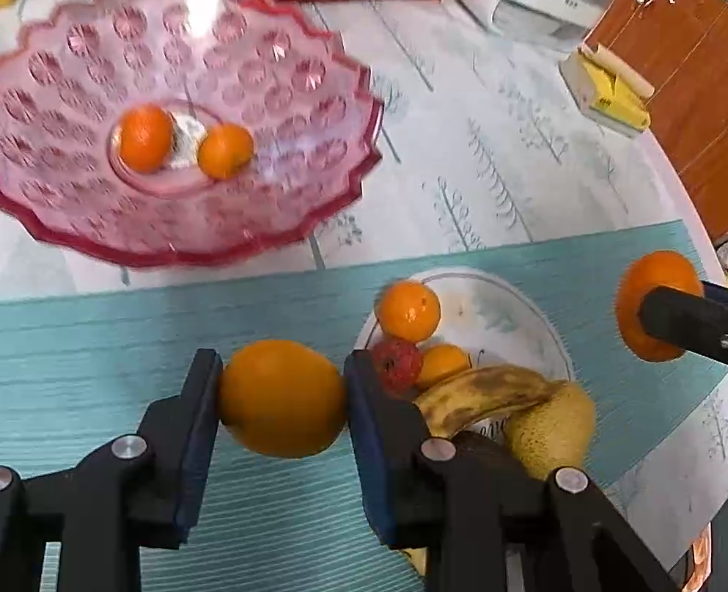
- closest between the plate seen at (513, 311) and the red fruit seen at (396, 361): The red fruit
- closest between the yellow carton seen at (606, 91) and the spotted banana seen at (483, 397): The spotted banana
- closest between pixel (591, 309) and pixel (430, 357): Pixel (430, 357)
